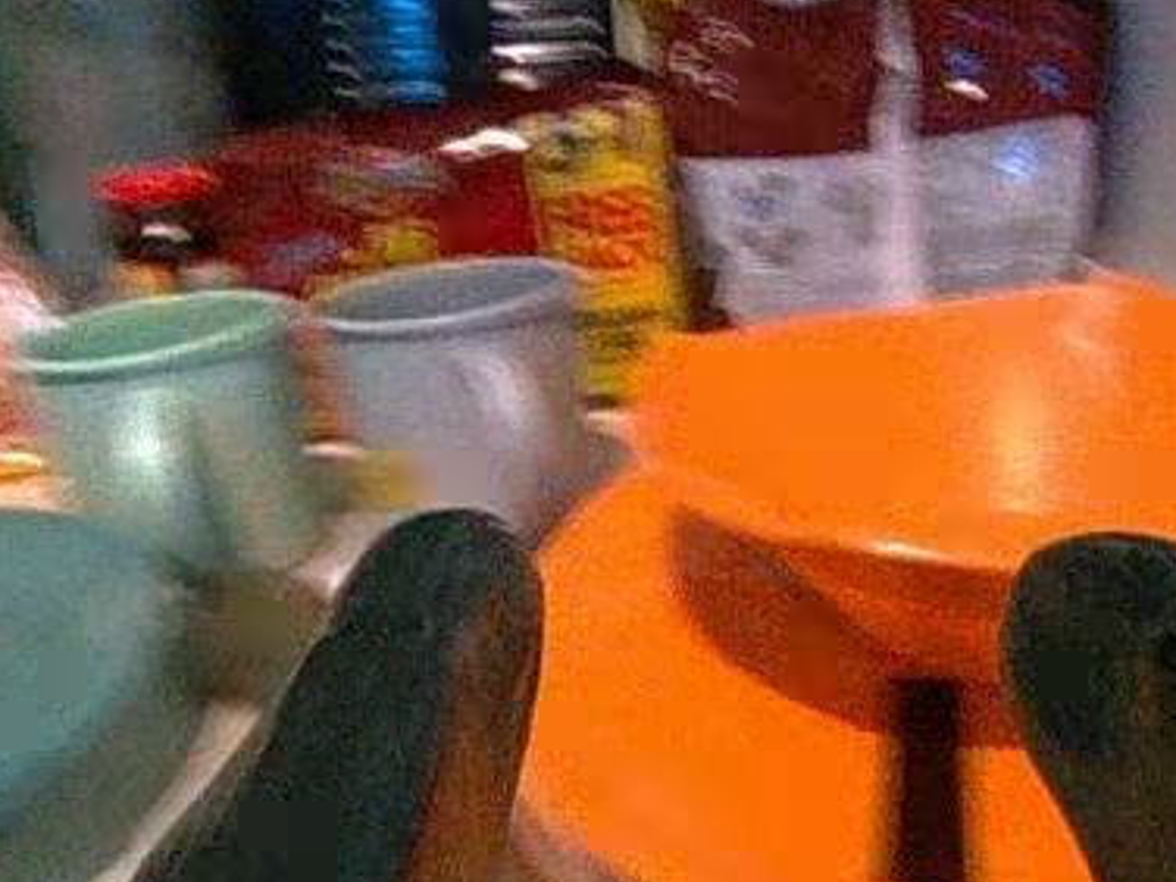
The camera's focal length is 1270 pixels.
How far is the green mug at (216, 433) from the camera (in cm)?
35.1
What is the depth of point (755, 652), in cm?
30.5
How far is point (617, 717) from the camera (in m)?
0.279
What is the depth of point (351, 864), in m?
0.061
